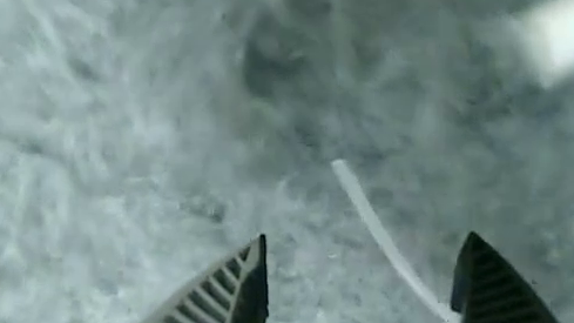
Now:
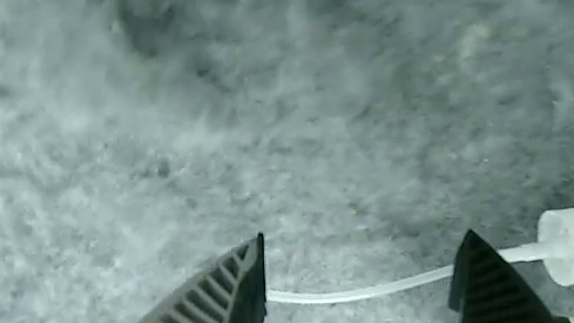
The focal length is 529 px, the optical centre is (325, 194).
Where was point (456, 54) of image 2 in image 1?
[572, 216]
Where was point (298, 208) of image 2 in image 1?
[339, 308]
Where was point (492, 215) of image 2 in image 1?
out of view
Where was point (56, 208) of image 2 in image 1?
[84, 210]
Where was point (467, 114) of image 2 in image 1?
[557, 280]
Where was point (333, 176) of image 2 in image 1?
[391, 290]
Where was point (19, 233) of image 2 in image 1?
[28, 220]
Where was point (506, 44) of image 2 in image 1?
out of view
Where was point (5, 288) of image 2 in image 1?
out of view
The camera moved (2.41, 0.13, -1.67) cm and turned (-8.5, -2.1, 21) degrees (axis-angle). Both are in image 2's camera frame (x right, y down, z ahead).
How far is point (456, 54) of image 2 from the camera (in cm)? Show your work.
Match in image 1: (572, 216)
Lens distortion: small
Corrected for the turn = (572, 216) rotated by (8.5, 2.1, -21) degrees = (577, 42)
Parallax in x = 577 - 456 = 121 px
Pixels from centre = 577 - 325 = 252 px
Depth = (focal length * move right - pixels from centre * move ahead) / parallax = (529 * 2.41 - 252 * (-1.67)) / 121 = (1274.89 - (-420.84)) / 121 = 1695.73 / 121 = 14.0 cm
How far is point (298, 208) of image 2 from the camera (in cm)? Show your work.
Match in image 1: (339, 308)
Lens distortion: small
Corrected for the turn = (339, 308) rotated by (8.5, 2.1, -21) degrees = (383, 214)
Parallax in x = 383 - 298 = 85 px
Pixels from centre = 383 - 325 = 58 px
Depth = (focal length * move right - pixels from centre * move ahead) / parallax = (529 * 2.41 - 58 * (-1.67)) / 85 = (1274.89 - (-96.86)) / 85 = 1371.75 / 85 = 16.1 cm
